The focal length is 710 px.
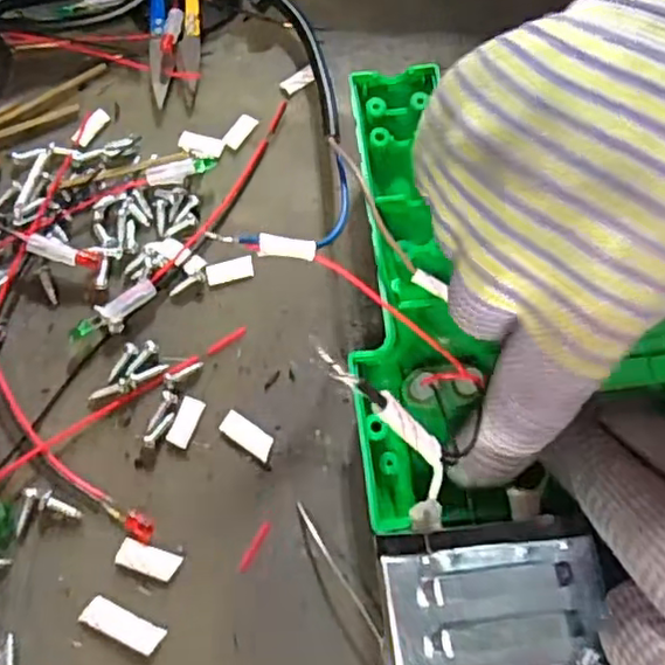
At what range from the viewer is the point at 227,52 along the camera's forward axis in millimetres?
289

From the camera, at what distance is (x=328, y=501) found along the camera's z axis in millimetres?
241

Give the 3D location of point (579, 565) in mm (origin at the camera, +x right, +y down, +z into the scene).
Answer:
(64, 58, 207)

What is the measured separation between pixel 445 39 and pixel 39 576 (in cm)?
24.7

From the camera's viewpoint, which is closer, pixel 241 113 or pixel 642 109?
pixel 642 109

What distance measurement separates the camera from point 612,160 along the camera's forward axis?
0.16m

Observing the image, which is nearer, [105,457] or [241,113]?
[105,457]

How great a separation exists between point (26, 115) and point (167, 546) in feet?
0.58

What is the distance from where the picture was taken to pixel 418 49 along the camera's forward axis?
0.945ft

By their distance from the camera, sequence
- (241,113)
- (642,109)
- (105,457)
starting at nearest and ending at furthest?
(642,109) < (105,457) < (241,113)

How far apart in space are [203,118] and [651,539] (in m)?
0.21

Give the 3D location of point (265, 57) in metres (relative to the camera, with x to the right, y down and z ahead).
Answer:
(-0.029, -0.118, 0.286)

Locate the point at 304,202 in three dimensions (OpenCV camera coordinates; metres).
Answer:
(-0.011, -0.052, 0.272)

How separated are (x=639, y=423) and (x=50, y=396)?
18.6 cm

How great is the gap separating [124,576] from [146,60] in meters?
0.20

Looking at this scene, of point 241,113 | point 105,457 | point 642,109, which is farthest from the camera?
point 241,113

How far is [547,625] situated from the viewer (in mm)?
204

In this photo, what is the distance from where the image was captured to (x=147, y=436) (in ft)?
0.79

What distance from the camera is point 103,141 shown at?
0.904ft

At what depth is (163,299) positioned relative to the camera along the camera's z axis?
0.851 ft

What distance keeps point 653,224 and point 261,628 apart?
0.525 ft

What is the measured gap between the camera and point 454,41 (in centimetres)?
28.7
